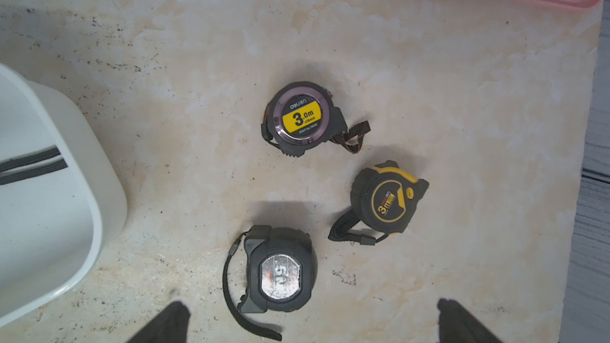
**Question:** Is the round dark tape measure at pixel [387, 192]'s width under 50 mm?
**Answer:** No

**Question:** Next, the distance between the round black tape measure at pixel [278, 249] and the round dark tape measure at pixel [387, 192]. I need it in mm. Answer in a sentence.
**Answer:** The round dark tape measure at pixel [387, 192] lies at a distance from the round black tape measure at pixel [278, 249] of about 110 mm.

